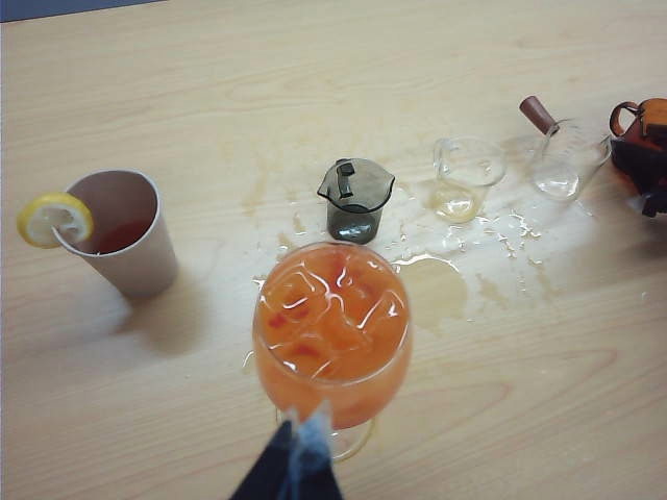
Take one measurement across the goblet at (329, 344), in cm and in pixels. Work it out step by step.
True size ≈ 7.0 cm
Edge pixels: (318, 405), (350, 243)
Size in the image = √((350 − 318)² + (405 − 243)²) = 165 px
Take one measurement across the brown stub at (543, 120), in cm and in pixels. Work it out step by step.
True size ≈ 4.7 cm
Edge pixels: (524, 100), (555, 132)
Size in the image = √((555 − 524)² + (132 − 100)²) = 45 px
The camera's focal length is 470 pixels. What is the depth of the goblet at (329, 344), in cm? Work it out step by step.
Depth = focal length × true size / size in the image = 470 × 7.0 / 165 = 19.9 cm
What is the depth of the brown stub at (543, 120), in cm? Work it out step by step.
Depth = focal length × true size / size in the image = 470 × 4.7 / 45 = 49.1 cm
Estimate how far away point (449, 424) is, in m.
0.367
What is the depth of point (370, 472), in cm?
34.7
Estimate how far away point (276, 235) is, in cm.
44.5
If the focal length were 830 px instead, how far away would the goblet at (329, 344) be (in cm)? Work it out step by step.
Depth = focal length × true size / size in the image = 830 × 7.0 / 165 = 35.2 cm
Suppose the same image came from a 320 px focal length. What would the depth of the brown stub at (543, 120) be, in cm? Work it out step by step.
Depth = focal length × true size / size in the image = 320 × 4.7 / 45 = 33.4 cm
